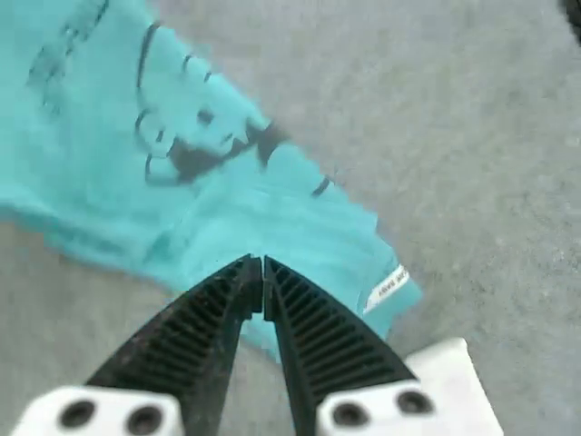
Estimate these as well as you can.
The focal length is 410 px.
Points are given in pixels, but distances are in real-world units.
Length of the straight line joining the spot at pixel (x=34, y=252) and the spot at pixel (x=352, y=379)?
Answer: ~0.223 m
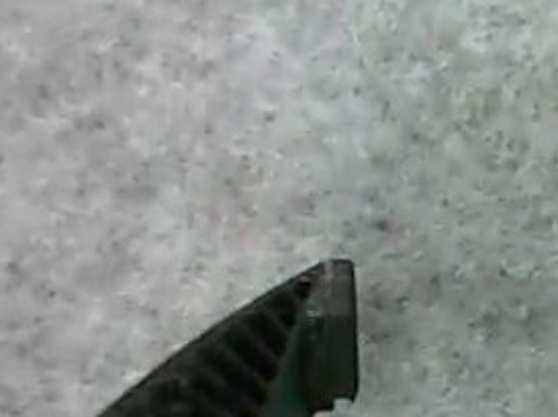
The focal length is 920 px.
Length of the straight line joining the spot at pixel (x=43, y=76) and the spot at pixel (x=413, y=223)?
Answer: ~0.062 m
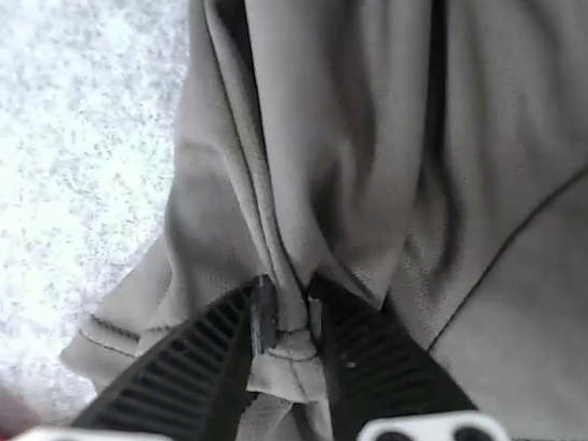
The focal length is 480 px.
Length of the straight line joining the spot at pixel (x=557, y=363) and the spot at pixel (x=307, y=194)?
Answer: ~0.083 m
